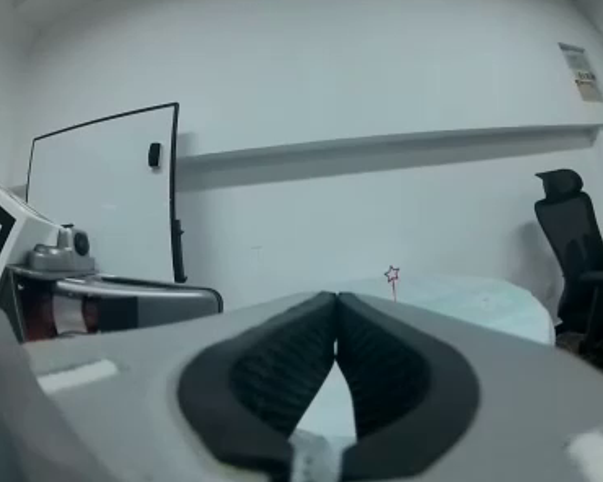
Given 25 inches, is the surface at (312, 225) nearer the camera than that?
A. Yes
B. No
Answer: B. No
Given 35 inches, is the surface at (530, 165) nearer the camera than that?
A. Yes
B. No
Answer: B. No
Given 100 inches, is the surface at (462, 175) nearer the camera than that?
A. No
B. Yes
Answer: B. Yes
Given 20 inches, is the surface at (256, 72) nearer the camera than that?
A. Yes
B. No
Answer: B. No
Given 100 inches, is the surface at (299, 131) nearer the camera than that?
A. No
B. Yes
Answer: B. Yes
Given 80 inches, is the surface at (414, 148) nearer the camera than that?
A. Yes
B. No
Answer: A. Yes
